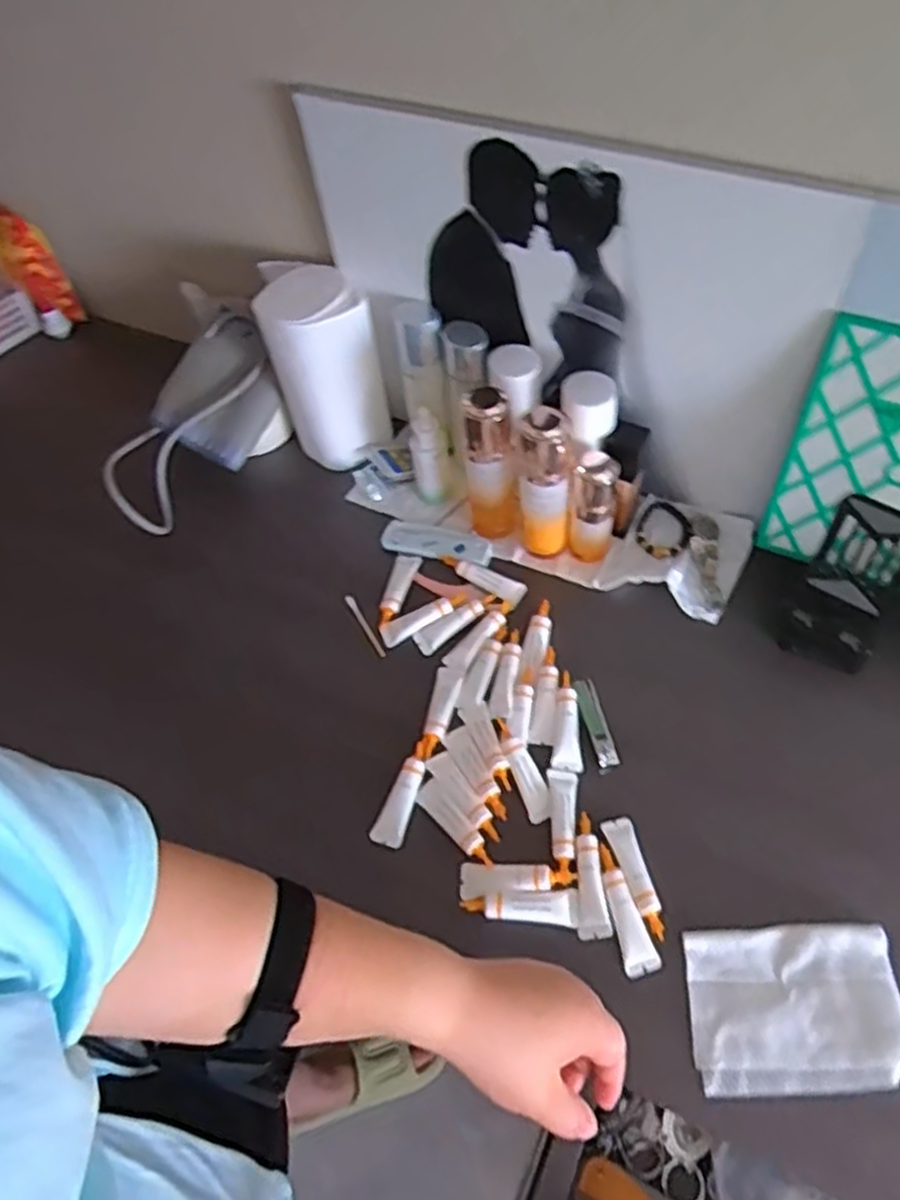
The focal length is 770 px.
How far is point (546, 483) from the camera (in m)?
0.659
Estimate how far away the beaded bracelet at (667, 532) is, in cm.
75.1
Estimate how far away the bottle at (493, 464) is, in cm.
69.7
